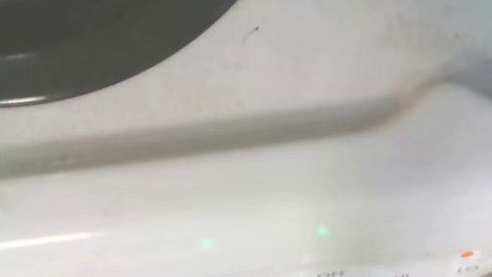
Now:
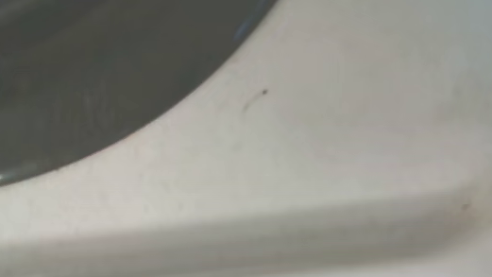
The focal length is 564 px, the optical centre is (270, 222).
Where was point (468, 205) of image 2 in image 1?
[397, 102]
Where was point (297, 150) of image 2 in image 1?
[280, 68]
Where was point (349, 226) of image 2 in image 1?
[316, 120]
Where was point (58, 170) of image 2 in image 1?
[114, 85]
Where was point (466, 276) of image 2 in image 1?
[391, 142]
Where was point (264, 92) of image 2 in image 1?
[257, 28]
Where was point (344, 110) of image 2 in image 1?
[311, 40]
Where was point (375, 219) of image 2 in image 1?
[334, 115]
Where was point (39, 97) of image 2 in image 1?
[102, 34]
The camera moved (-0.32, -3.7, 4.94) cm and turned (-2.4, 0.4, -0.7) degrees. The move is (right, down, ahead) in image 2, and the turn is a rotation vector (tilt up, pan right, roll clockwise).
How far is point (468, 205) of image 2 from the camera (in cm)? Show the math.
In image 1: (397, 102)
Lens distortion: small
Corrected for the turn = (397, 102) rotated by (2.4, -0.4, 0.7) degrees = (396, 79)
Disparity in y = 79 - 205 = -126 px
Pixels from centre = 79 - 222 = -143 px
Depth = (focal length × move down - pixels from centre × move ahead) / disparity = (564 × (-3.7) - (-143) × 4.94) / (-126) = (-2086.8 - (-706.42)) / (-126) = -1380.38 / (-126) = 11.0 cm
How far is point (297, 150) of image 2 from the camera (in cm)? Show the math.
In image 1: (280, 68)
Lens distortion: small
Corrected for the turn = (280, 68) rotated by (2.4, -0.4, 0.7) degrees = (278, 42)
Disparity in y = 42 - 150 = -108 px
Pixels from centre = 42 - 222 = -180 px
Depth = (focal length × move down - pixels from centre × move ahead) / disparity = (564 × (-3.7) - (-180) × 4.94) / (-108) = (-2086.8 - (-889.2)) / (-108) = -1197.6 / (-108) = 11.1 cm
